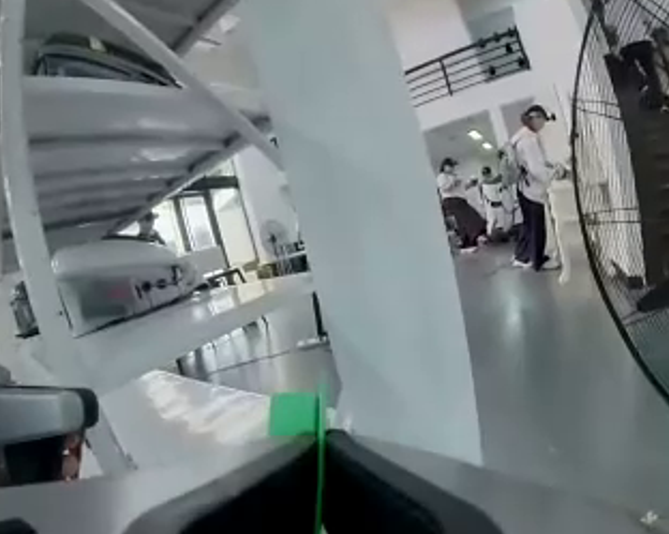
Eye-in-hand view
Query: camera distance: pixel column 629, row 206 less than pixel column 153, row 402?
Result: No.
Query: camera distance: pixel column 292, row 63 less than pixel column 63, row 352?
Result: No.
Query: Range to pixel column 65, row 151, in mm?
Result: Around 560mm.
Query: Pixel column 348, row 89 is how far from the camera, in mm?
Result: Around 511mm.
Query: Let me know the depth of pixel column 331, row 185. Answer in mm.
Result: Around 567mm.
